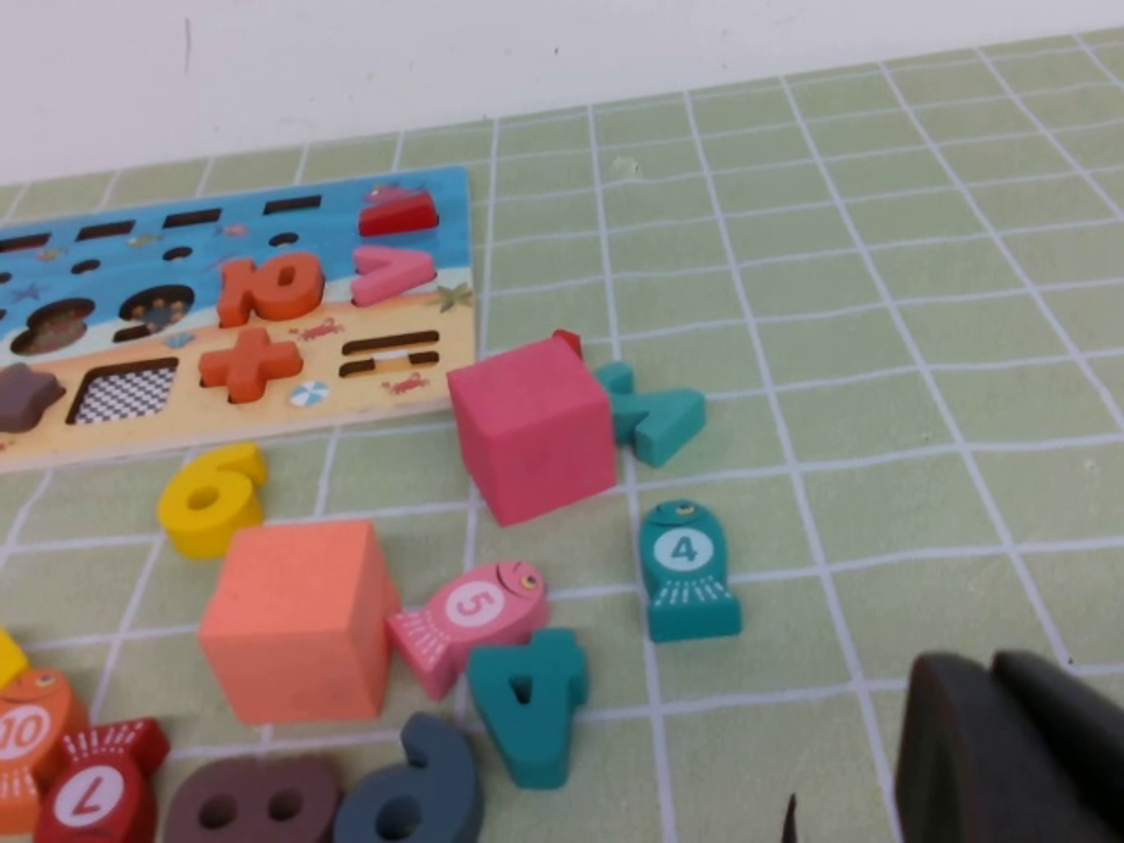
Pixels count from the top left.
**Question:** Scanning the photo from top to bottom, which of the magenta cube at <533, 429> or the orange cube at <299, 619> would you reach last?
**Answer:** the orange cube

**Question:** Would choosing the magenta cube at <533, 429> be an error if the request was for whichever of the magenta cube at <533, 429> and the orange cube at <299, 619> is further right in the image?
**Answer:** no

**Question:** With y measured upward from the image's bottom edge, is the y of the magenta cube at <533, 429> greater than the y of the orange cube at <299, 619>?
**Answer:** yes

**Question:** If a person described the magenta cube at <533, 429> as being to the left of the orange cube at <299, 619> here, did they get it right?
**Answer:** no

